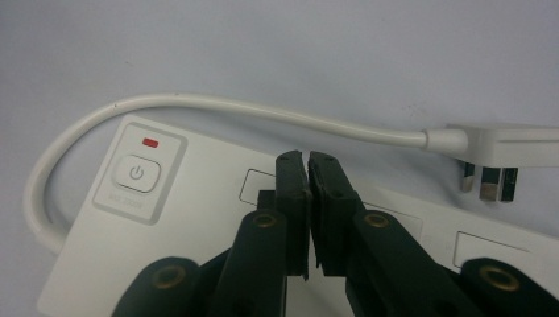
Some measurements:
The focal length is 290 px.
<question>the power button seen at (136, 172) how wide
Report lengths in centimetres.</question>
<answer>~1.2 centimetres</answer>
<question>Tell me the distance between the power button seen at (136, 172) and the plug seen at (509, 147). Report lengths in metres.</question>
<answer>~0.151 metres</answer>
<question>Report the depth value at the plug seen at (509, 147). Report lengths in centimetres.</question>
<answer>~11.3 centimetres</answer>
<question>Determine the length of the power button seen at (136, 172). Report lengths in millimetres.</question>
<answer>~19 millimetres</answer>
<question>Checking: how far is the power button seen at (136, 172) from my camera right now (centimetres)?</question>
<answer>~11.8 centimetres</answer>
